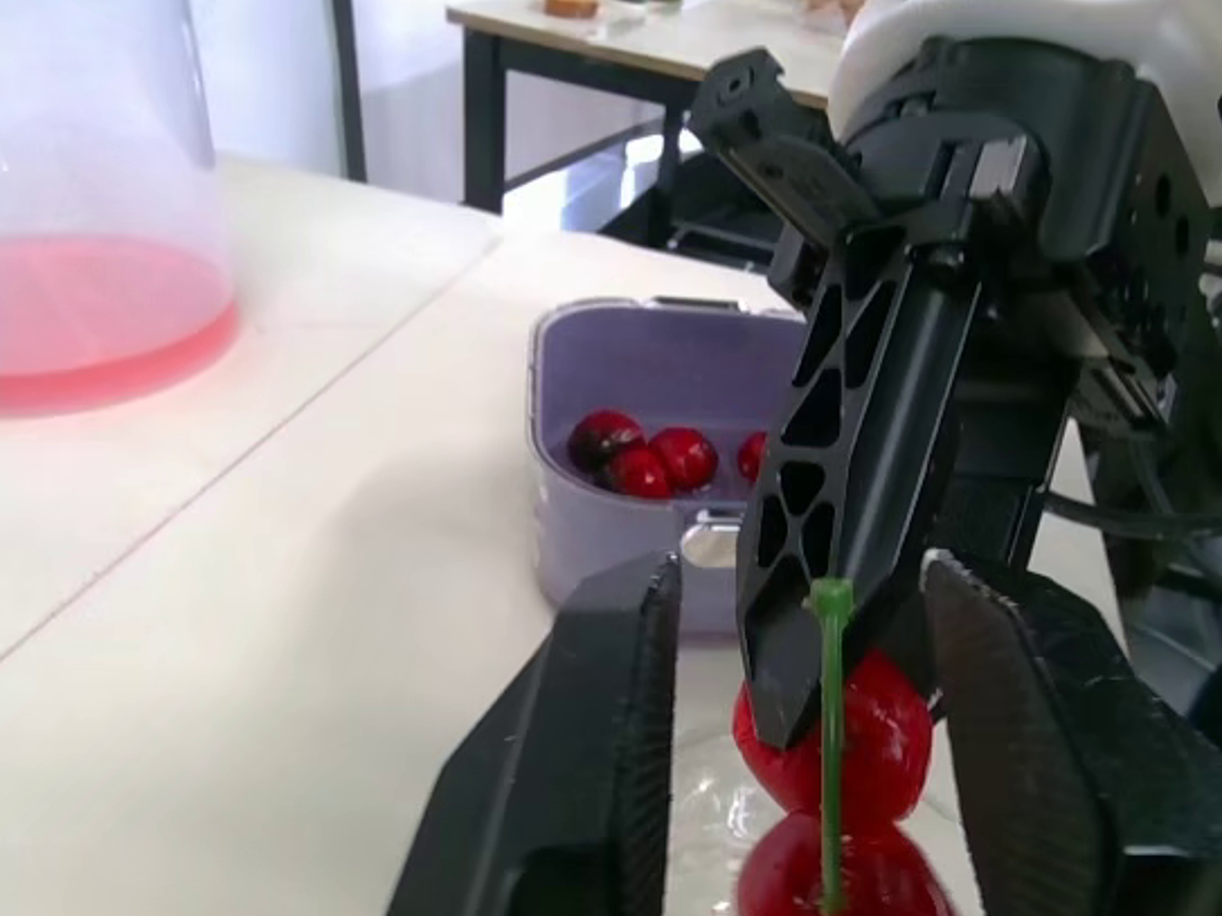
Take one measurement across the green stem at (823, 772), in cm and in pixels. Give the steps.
True size ≈ 3.8 cm
Opposite edges: (819, 907), (831, 577)
Size in pixels = √((831 - 819)² + (907 - 577)²) = 330 px
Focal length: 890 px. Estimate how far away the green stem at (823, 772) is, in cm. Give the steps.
Depth = focal length · true size / size in pixels = 890 · 3.8 / 330 = 10.2 cm
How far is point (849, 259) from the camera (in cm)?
12.4
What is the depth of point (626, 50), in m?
1.150
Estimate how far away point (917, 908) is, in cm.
10.0
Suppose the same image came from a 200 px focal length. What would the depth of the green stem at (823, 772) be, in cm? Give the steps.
Depth = focal length · true size / size in pixels = 200 · 3.8 / 330 = 2.3 cm
